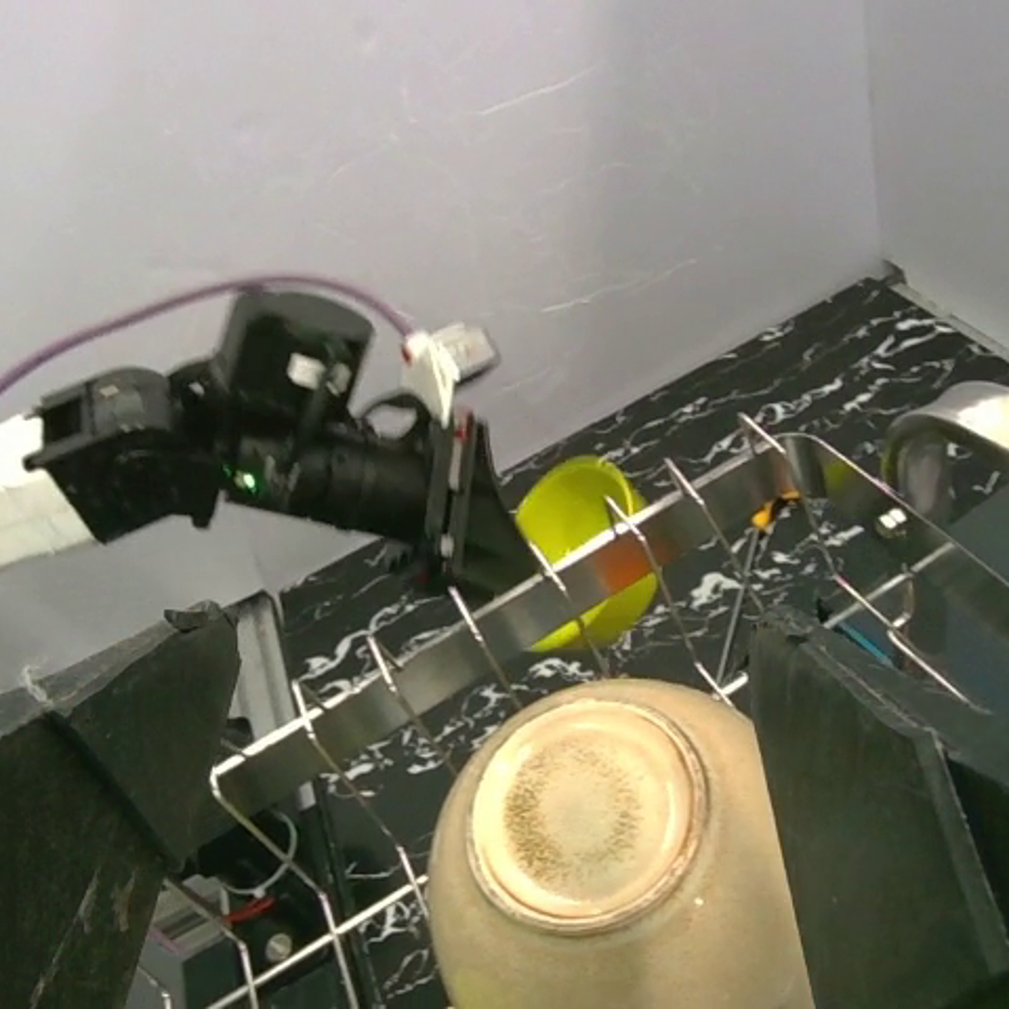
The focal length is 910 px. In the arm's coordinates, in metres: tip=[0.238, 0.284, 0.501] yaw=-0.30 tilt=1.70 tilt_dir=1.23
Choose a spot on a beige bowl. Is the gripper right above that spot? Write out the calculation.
Beige bowl: pixel (608, 894)
Spot straight below the gripper: (615, 860)
Gap right in the image ≈ -0.002 m
Gap up in the image ≈ -0.007 m
Image right, in the arm's axes = (cos(yaw), sin(yaw)) = (cos(-0.30), sin(-0.30)) = (0.955, -0.296)
Image up, in the arm's axes = (-sin(yaw), cos(yaw)) = (0.296, 0.955)
Move = gap right · image right + gap up · image up = -0.002 · (0.955, -0.296) + (-0.007) · (0.296, 0.955) = (-0.004, -0.006) m
New position = tip + move = (0.238, 0.284) + (-0.004, -0.006) = (0.234, 0.278) m
Length of the move = √((-0.004)² + (-0.006)²) = 0.007 m
Lined up (within 0.02 m)? 0.007 < 0.02, so yes
